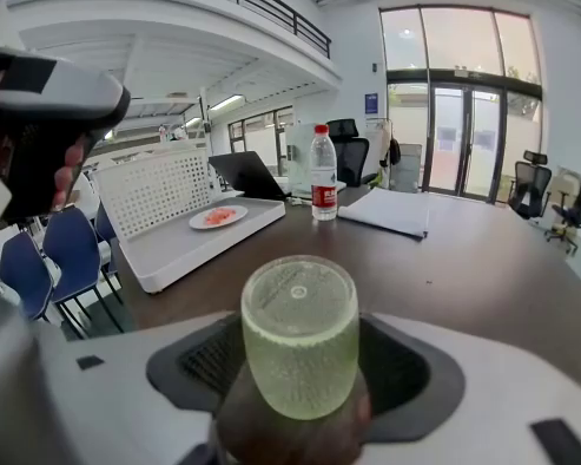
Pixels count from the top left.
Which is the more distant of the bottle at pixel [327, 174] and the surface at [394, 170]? surface at [394, 170]
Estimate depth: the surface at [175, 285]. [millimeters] 259
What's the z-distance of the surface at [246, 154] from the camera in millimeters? 508
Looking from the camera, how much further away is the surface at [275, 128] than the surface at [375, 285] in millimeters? 4694
